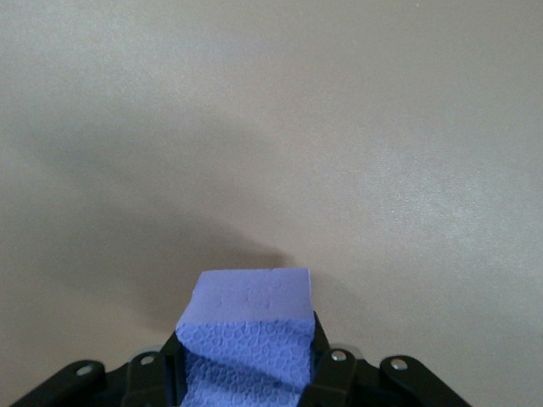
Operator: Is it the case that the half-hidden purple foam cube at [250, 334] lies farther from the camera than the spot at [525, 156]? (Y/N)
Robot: N
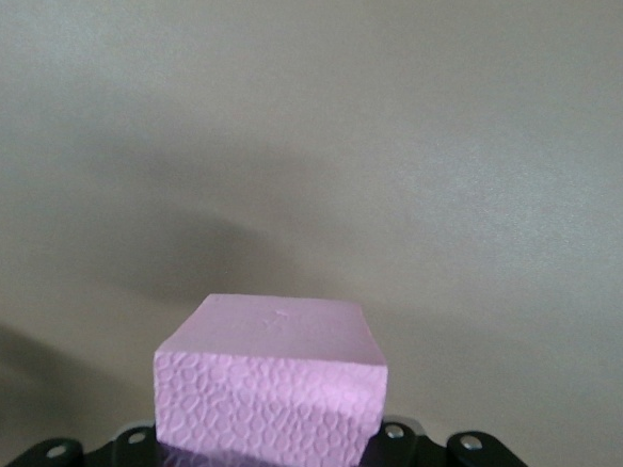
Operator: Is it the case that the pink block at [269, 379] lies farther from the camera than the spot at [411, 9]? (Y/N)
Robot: N
